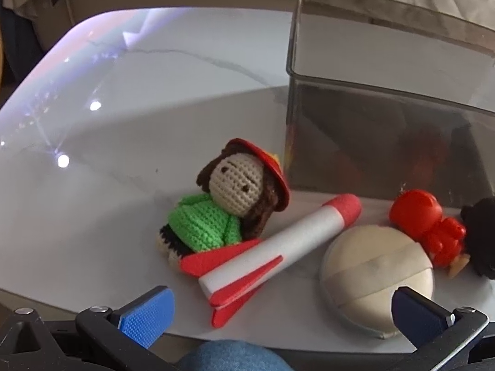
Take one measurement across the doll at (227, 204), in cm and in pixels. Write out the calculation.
Actual span ≈ 12.8 cm
Edges: (173, 264), (273, 156)
Apparent span = √((273 - 173)² + (264 - 156)²) = 147 px
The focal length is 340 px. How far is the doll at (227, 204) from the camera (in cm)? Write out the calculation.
Depth = focal length · actual span / apparent span = 340 · 12.8 / 147 = 29.6 cm
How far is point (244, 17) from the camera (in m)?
0.573
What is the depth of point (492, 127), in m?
0.253
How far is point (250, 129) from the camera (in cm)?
40.4
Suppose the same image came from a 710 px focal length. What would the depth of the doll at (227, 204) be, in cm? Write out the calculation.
Depth = focal length · actual span / apparent span = 710 · 12.8 / 147 = 61.8 cm
